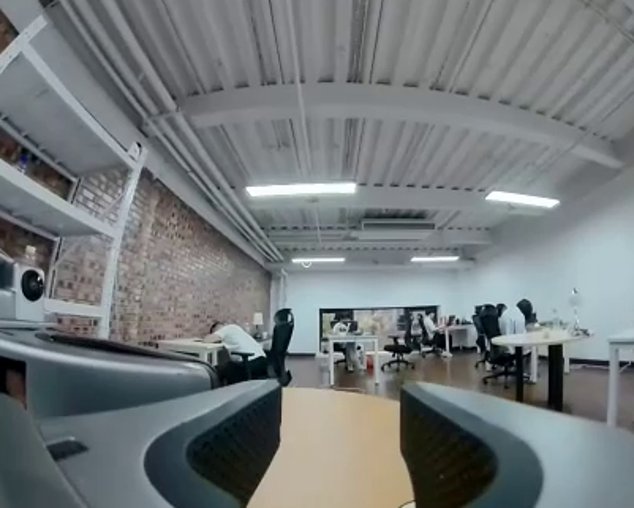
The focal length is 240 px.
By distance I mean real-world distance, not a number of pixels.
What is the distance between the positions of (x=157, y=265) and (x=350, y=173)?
241.4 centimetres

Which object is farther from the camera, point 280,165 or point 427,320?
point 427,320

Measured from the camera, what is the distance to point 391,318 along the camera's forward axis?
4.42 metres

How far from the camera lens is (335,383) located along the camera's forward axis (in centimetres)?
323.9

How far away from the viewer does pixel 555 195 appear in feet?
8.55

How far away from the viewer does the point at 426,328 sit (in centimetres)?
431.3

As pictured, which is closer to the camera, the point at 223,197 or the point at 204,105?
the point at 204,105

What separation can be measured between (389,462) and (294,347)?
444.3cm

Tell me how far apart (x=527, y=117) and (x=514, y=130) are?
0.825ft

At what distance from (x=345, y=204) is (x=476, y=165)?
1795mm

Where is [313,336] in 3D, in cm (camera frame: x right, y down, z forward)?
(-8.0, 160.8, 451.6)

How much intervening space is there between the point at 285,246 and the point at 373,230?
1.80 meters

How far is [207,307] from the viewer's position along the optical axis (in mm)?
3047

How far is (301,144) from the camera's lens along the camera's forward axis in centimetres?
249.3

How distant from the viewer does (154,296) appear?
205.8 centimetres

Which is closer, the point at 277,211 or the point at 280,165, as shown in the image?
the point at 280,165

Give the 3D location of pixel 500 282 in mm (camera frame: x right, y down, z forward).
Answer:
(3414, 517, 3668)

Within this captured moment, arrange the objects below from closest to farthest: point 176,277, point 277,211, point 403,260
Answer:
point 176,277
point 277,211
point 403,260

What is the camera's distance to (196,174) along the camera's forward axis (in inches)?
93.88

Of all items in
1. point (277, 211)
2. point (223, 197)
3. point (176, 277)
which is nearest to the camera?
point (176, 277)

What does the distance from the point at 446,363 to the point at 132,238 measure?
4.83 meters

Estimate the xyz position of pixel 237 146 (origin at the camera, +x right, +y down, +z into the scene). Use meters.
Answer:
(-0.892, -1.190, 2.511)

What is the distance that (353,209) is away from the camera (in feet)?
12.78
